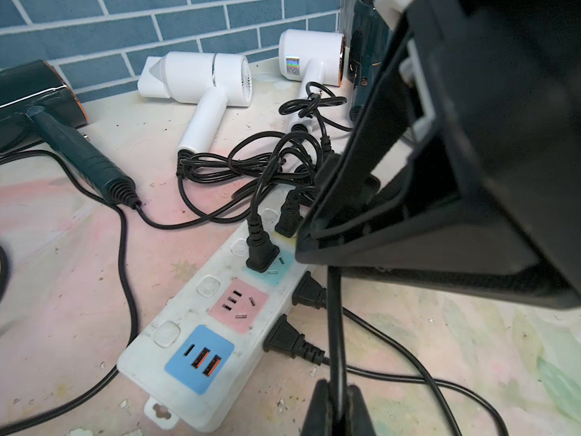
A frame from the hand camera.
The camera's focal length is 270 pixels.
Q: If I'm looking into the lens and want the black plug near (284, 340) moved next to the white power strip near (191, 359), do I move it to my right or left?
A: right
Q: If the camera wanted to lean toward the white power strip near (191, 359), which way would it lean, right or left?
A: left
